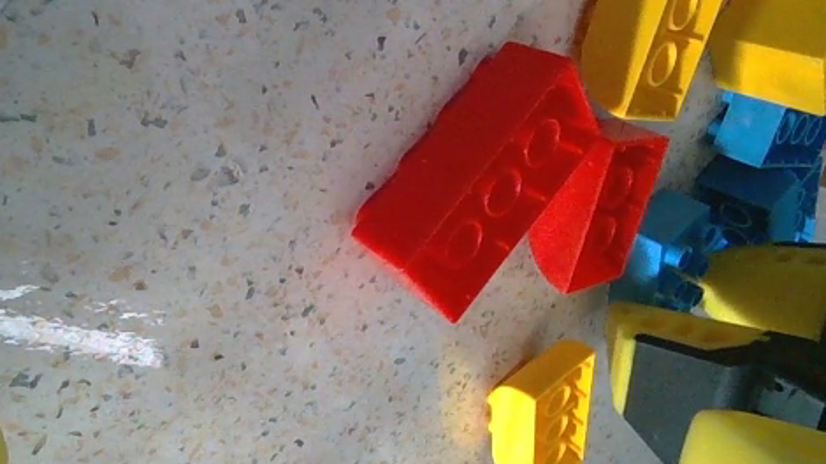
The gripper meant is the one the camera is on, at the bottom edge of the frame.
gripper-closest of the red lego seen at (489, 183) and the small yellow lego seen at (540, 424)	red lego
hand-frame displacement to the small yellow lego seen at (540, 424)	2.7 inches right, then 4.0 inches down, then 4.1 inches forward
